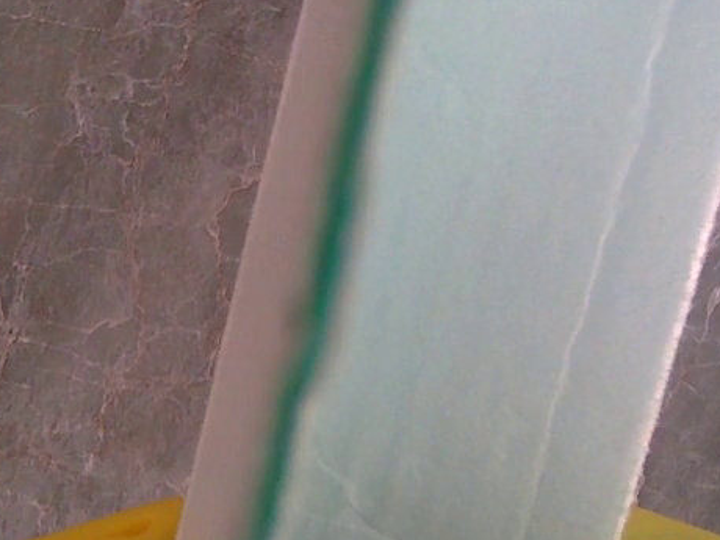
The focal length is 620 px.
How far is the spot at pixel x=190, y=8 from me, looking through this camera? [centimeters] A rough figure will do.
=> 15 centimeters
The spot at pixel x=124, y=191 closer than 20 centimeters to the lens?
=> yep
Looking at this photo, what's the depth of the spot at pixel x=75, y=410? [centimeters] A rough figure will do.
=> 16 centimeters
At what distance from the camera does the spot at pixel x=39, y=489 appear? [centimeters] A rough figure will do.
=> 16 centimeters
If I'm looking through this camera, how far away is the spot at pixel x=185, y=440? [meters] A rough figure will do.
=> 0.16 meters
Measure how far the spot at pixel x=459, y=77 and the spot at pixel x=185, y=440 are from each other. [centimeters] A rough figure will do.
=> 13 centimeters
